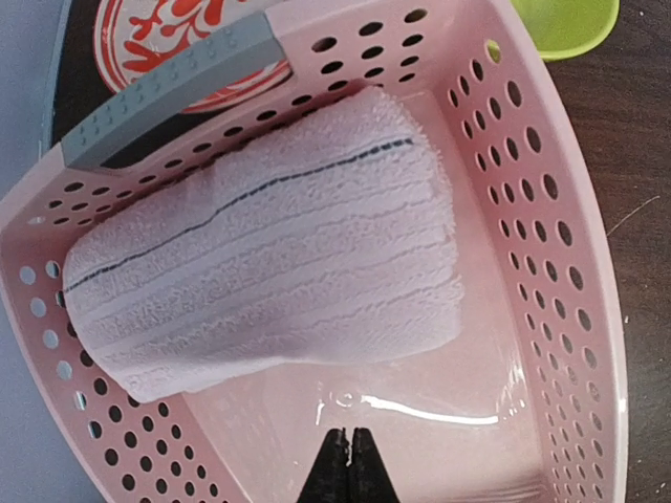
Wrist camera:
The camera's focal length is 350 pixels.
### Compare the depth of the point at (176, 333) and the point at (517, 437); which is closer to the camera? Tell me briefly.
The closer one is the point at (176, 333).

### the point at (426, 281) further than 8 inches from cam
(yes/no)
No.

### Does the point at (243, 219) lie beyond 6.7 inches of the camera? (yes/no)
No.

